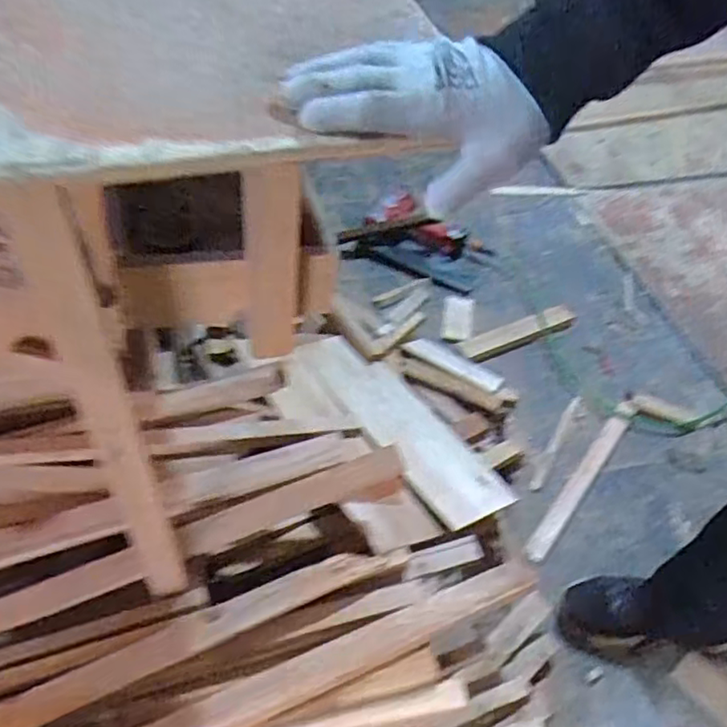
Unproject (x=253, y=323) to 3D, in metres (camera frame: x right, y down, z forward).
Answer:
(-0.103, -0.037, 0.598)

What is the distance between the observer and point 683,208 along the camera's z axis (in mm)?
1722

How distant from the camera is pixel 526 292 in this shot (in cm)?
146.7

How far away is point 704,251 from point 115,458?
1.479 metres

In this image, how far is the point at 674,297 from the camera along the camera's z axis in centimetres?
150.0

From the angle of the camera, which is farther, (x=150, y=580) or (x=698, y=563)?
(x=698, y=563)

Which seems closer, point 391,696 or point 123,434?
point 391,696

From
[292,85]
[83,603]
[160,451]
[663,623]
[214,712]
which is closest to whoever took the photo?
[292,85]

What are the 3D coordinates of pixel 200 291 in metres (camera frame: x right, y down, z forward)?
(-0.142, -0.063, 0.556)

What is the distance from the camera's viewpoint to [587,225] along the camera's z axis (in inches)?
64.57

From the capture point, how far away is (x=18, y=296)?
33.00 inches

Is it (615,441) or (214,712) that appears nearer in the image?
(214,712)

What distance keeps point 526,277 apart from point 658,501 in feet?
1.933

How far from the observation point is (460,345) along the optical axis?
1366 millimetres

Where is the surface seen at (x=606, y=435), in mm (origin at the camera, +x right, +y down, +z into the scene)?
(471, 139, 1237)

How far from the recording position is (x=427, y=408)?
1.194m

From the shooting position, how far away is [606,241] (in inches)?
63.34

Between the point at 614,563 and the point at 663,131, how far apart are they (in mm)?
1408

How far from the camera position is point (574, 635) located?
3.269 feet

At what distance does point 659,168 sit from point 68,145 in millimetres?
1902

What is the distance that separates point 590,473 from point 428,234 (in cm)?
69.2

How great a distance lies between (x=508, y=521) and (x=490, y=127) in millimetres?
860

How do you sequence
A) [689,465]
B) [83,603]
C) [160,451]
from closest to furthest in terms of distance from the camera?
[83,603] < [160,451] < [689,465]
